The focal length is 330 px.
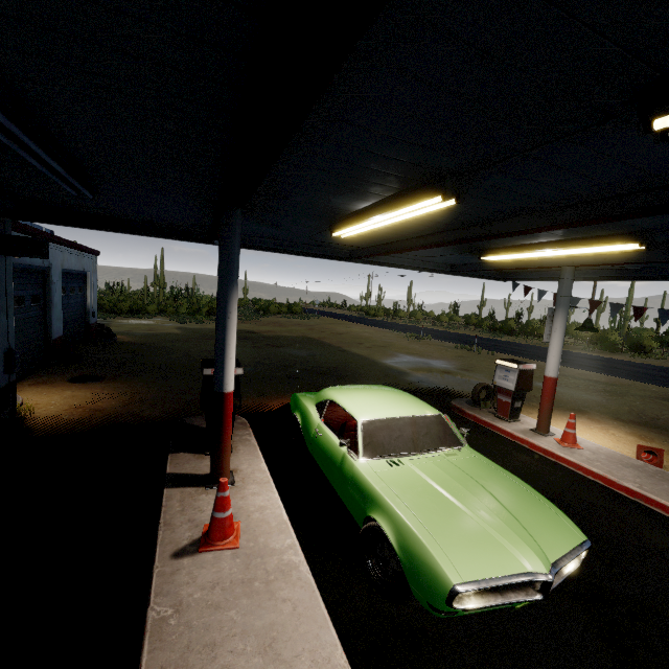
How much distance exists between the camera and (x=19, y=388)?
28.8 feet

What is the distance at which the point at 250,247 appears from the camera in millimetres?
8195

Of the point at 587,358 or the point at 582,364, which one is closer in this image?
the point at 582,364

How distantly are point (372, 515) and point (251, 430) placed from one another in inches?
153

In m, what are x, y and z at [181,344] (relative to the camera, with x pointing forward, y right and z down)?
(17.81, -8.15, 0.53)

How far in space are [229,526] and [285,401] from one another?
5.56 m

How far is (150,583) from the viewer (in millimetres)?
3387

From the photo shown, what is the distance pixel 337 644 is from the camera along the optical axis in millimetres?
2750

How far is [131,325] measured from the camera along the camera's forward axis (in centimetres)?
2547

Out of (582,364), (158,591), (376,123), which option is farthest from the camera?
(582,364)

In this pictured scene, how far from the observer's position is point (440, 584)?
277 cm

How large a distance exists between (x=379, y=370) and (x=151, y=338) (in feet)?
43.3

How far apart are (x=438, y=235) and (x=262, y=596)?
5.67m

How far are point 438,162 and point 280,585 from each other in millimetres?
4268

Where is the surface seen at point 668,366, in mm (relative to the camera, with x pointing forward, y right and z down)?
(21344, 21310, 2034)

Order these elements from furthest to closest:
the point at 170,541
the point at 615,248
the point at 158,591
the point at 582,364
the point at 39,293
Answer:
the point at 582,364
the point at 39,293
the point at 615,248
the point at 170,541
the point at 158,591

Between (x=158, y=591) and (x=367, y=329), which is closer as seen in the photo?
(x=158, y=591)

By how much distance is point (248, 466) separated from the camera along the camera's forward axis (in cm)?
538

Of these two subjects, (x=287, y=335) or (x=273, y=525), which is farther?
(x=287, y=335)

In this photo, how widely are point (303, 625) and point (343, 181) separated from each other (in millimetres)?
4314

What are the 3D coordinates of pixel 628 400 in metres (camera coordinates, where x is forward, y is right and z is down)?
(11.68, 10.27, 2.32)

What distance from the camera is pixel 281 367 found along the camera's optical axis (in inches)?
534

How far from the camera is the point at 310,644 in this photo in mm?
2734
